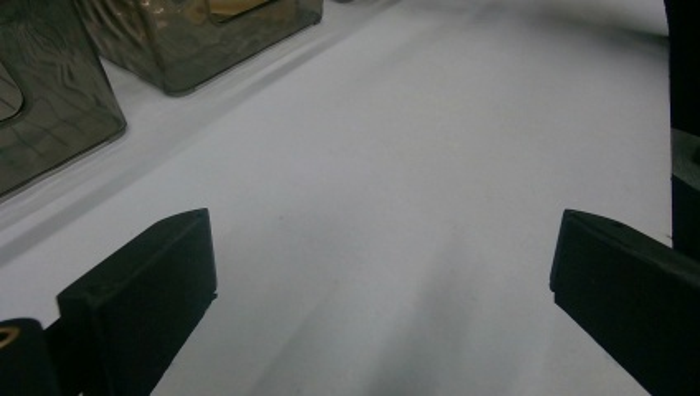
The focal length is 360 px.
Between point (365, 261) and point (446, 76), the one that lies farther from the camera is point (446, 76).
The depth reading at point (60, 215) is 152mm.
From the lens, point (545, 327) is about 144mm away.
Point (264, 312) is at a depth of 136mm.
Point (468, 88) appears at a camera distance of 254mm.
